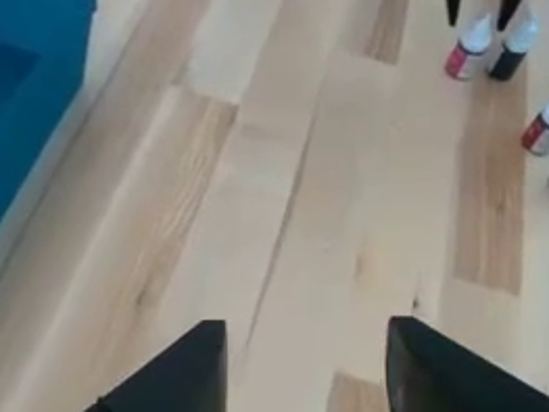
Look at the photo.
- Is the gap between the camera and pixel [113, 55] smaller than 30 inches? Write 1 for yes and 0 for no.
- 1
- Is the gap between the camera and pixel [368, 316] smaller than 5 inches? Write 1 for yes and 0 for no.
- 0
- Is the gap between the camera and pixel [291, 197] smaller than 9 inches? Write 1 for yes and 0 for no.
- 0
- Is the gap between the camera and pixel [245, 245] smaller than 29 inches? Write 1 for yes and 0 for no.
- 1
- Is the gap between the camera and pixel [151, 285] smaller than 5.5 inches? Write 1 for yes and 0 for no.
- 0
- Is the gap between the camera and pixel [130, 356] smaller than 9 inches? Write 1 for yes and 0 for no.
- 0
- distance from camera to pixel [13, 113] in inches? Tell me briefly.
- It's 11.8 inches away.
